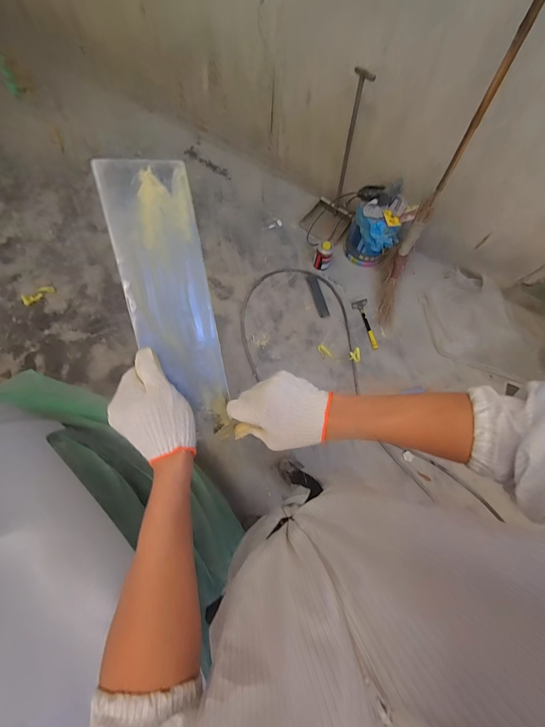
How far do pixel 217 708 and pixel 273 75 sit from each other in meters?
2.198

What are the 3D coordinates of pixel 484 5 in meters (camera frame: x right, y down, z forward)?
(0.697, -1.174, 0.962)

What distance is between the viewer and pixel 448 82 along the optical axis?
3.846 ft

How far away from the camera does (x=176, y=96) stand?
195.1 centimetres

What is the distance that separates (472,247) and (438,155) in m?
0.558

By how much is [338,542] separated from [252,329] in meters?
1.385

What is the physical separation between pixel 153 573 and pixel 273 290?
156.8cm

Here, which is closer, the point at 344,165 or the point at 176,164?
the point at 176,164

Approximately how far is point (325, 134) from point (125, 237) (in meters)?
1.780

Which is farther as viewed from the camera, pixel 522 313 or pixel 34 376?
pixel 522 313

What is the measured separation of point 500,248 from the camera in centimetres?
158.9

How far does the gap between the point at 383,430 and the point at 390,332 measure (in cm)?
143.0

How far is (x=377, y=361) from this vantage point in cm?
165.6

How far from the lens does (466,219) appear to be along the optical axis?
5.206 feet

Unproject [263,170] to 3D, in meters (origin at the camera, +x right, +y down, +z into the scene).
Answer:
(-0.061, -1.319, 2.007)

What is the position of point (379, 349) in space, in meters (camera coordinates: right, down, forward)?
(0.606, -0.079, 1.659)

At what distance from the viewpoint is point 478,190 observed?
4.799ft

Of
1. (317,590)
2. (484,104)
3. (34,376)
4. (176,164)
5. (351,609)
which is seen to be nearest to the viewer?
(351,609)

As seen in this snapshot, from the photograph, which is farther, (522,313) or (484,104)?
(522,313)

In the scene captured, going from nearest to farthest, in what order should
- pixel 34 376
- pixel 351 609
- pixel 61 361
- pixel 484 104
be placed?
1. pixel 351 609
2. pixel 34 376
3. pixel 484 104
4. pixel 61 361

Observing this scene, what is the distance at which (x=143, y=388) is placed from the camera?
1.095 feet

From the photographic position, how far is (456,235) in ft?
5.452

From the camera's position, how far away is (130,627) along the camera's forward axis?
0.261 metres
